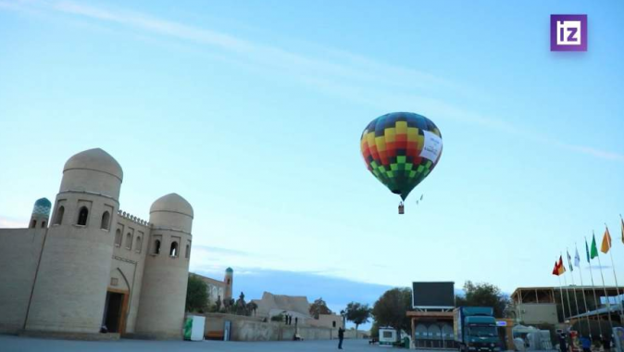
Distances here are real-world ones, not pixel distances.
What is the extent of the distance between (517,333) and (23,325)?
1983 inches

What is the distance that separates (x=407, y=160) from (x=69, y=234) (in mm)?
21894

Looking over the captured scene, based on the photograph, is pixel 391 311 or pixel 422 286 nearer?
pixel 422 286

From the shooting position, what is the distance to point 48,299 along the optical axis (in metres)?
27.5

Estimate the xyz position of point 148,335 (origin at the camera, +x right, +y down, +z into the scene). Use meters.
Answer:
(-12.87, 12.58, 35.91)

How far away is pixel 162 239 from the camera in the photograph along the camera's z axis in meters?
39.0

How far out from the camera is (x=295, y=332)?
2167 inches

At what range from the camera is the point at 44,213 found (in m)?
42.9

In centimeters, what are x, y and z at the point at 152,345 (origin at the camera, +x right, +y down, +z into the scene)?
(-923, 976, 2634)

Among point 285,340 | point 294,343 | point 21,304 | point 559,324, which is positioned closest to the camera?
point 21,304

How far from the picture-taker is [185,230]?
133 ft

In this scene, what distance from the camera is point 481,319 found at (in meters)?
28.7

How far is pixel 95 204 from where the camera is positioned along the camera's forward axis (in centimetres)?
3023

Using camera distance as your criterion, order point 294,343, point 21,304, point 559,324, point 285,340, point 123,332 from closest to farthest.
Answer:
point 21,304, point 123,332, point 294,343, point 285,340, point 559,324

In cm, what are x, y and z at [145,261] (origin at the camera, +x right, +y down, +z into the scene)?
(-1398, 720, 3838)

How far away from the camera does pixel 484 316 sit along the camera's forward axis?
28922 millimetres

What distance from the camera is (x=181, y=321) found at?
38.5 m

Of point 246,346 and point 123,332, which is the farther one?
point 123,332

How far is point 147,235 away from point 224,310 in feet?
57.2

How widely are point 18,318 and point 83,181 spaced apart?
30.1 feet

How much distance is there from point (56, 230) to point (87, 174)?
407 cm

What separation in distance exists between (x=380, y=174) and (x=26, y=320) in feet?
77.8
